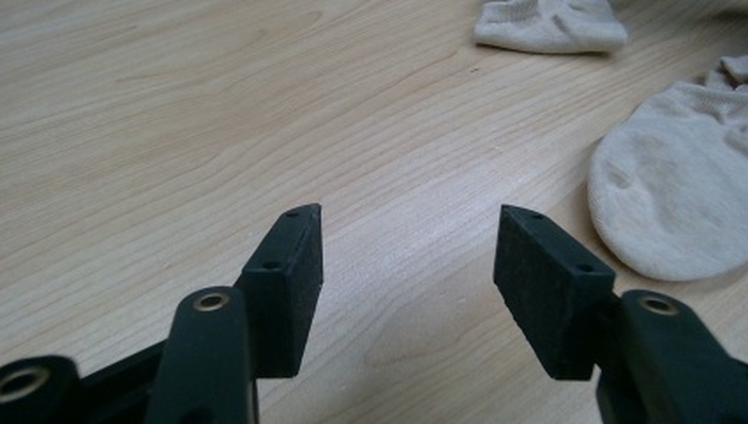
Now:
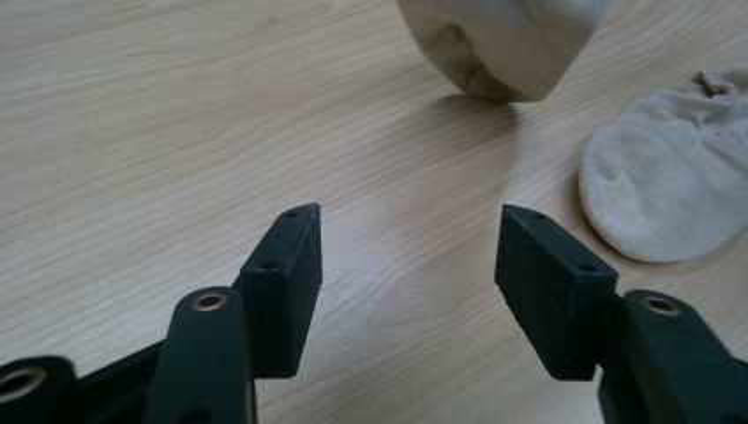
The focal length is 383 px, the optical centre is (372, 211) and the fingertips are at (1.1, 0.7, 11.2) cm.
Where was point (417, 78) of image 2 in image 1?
[413, 85]
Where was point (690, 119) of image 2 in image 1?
[712, 114]
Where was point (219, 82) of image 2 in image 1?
[209, 103]
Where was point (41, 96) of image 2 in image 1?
[33, 130]
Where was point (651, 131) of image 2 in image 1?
[668, 131]
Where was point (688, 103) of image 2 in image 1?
[709, 96]
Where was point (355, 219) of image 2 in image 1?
[350, 246]
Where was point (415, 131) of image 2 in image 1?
[412, 145]
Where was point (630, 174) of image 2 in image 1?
[645, 181]
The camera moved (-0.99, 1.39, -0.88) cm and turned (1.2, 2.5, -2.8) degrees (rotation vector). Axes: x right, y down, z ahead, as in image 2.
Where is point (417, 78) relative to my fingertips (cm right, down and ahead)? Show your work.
Same point in image 1: (413, 85)
Lens distortion: small
Without the rotation = (413, 85) rotated by (-1.2, -2.5, 2.8) degrees = (402, 96)
Parallax in y = 96 - 78 = 18 px
Pixels from centre = 96 - 211 = -115 px
Depth = (focal length · move down - pixels from centre · move ahead) / parallax = (383 · 1.39 - (-115) · (-0.88)) / 18 = (532.37 - 101.2) / 18 = 431.17 / 18 = 24.0 cm
Right of the camera = (x - centre x) · depth / focal length = (417 - 372) · 24.0 / 383 = 2.8 cm
Down from the camera = (y - centre y) · depth / focal length = (78 - 211) · 24.0 / 383 = -8.3 cm
Offset = (right, down, depth) - fingertips = (2.8, -8.3, 24.0) - (1.1, 0.7, 11.2) = (1.7, -9.0, 12.8) cm
Is that point where the fingertips would close? no
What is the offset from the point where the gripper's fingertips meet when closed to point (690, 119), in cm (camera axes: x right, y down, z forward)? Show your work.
Same point in image 1: (712, 114)
Lens distortion: small
Without the rotation = (712, 114) rotated by (-1.2, -2.5, 2.8) degrees = (686, 141)
Parallax in y = 141 - 119 = 22 px
Pixels from centre = 141 - 211 = -70 px
Depth = (focal length · move down - pixels from centre · move ahead) / parallax = (383 · 1.39 - (-70) · (-0.88)) / 22 = (532.37 - 61.6) / 22 = 470.77 / 22 = 21.4 cm
Right of the camera ≈ 18.0 cm
Down from the camera ≈ -5.2 cm
Offset = (right, down, depth) - fingertips = (18.0, -5.2, 21.4) - (1.1, 0.7, 11.2) = (16.9, -5.9, 10.2) cm
Is that point where the fingertips would close? no
